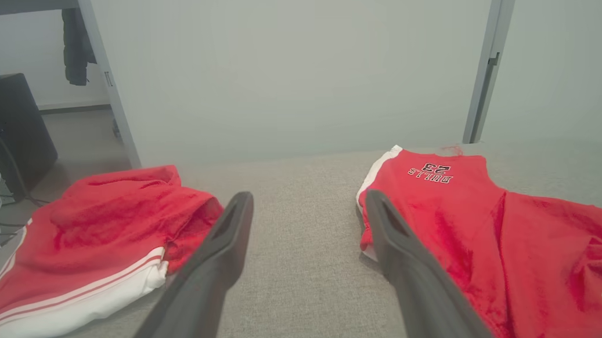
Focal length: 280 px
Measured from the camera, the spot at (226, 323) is 220 millimeters away.
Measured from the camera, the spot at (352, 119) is 787 millimeters away.
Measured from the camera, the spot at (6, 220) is 1042 millimeters away.
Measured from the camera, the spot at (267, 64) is 708 millimeters away.
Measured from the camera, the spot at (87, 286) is 244 millimeters away.
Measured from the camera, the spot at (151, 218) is 277 millimeters away.
